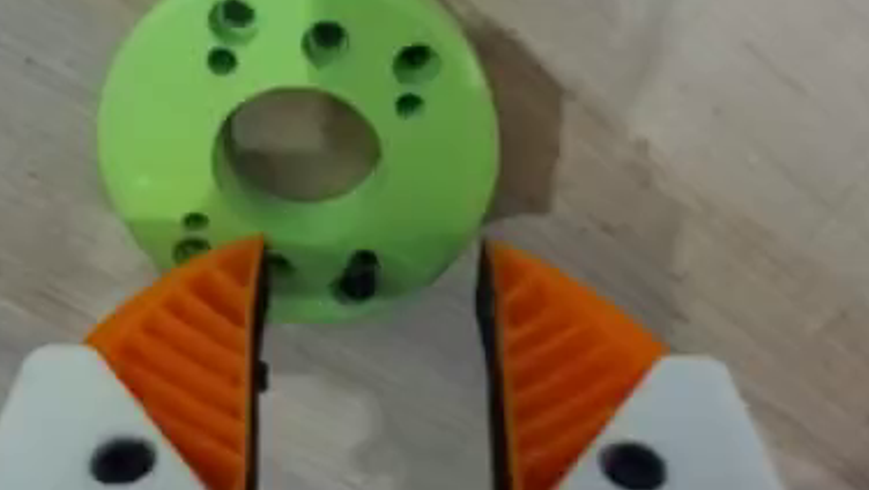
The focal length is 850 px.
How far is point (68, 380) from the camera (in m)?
0.156
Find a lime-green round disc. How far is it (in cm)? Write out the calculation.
Pixel: (225, 42)
Edges: (122, 48), (483, 210)
Size in pixels = √((483 − 122)² + (210 − 48)²) = 396 px
True size ≈ 8.9 cm
Distance from the camera = focal length × true size / size in pixels = 850 × 8.9 / 396 = 19.1 cm
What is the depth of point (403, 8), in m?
0.174
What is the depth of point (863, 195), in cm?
22.4
